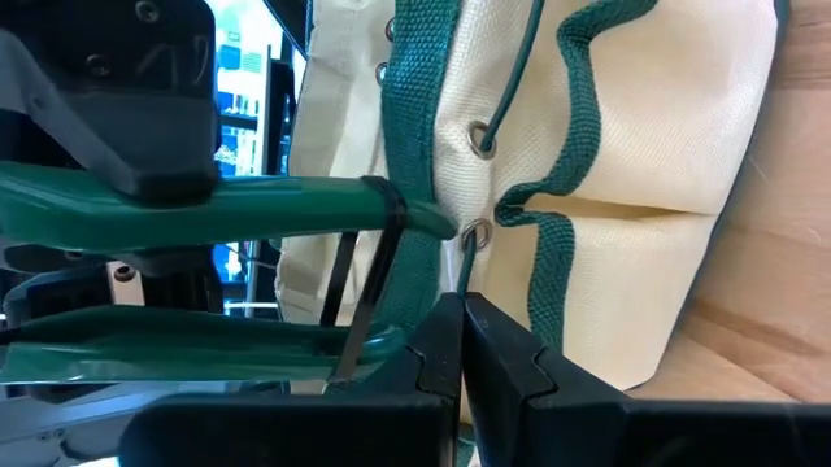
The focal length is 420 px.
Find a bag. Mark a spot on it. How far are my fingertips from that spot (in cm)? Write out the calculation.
Where the fingertips would meet: at (458, 311), depth ≈ 11.0 cm
Bag: at (561, 121), depth ≈ 10.7 cm
Ahead = object depth - fingertip depth = 10.7 - 11.0 = -0.3 cm
Right of the fingertips ≈ 2.6 cm
Down from the fingertips ≈ -4.9 cm
Total distance = sqrt(ahead^2 + right^2 + down^2) = sqrt((-0.3)^2 + 2.6^2 + (-4.9)^2) = 5.6 cm
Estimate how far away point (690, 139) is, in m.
0.12
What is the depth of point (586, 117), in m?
0.11
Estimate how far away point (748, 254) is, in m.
0.15
